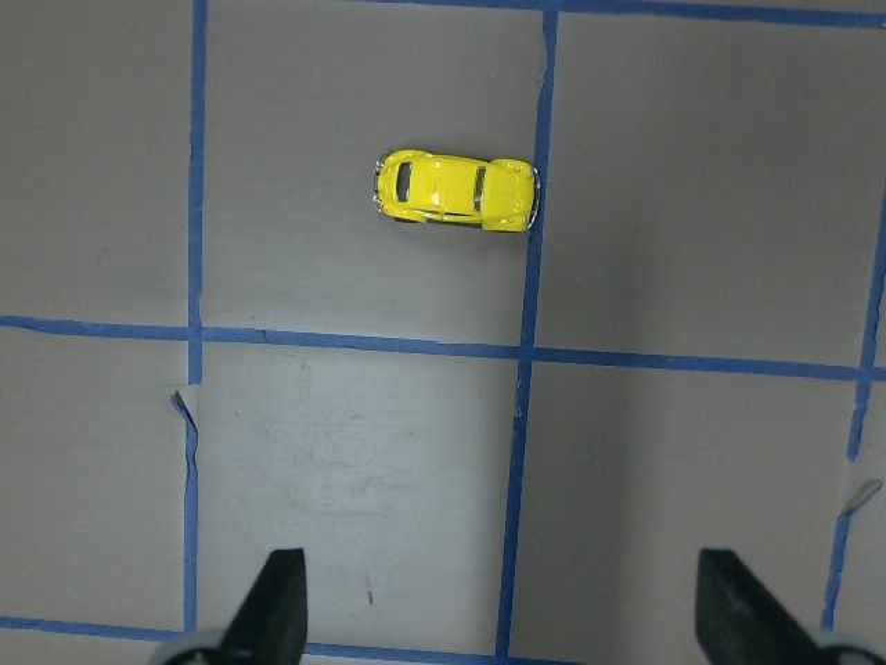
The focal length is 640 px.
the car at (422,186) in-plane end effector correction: left: 2.8 cm, then up: 12.6 cm
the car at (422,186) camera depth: 41.6 cm
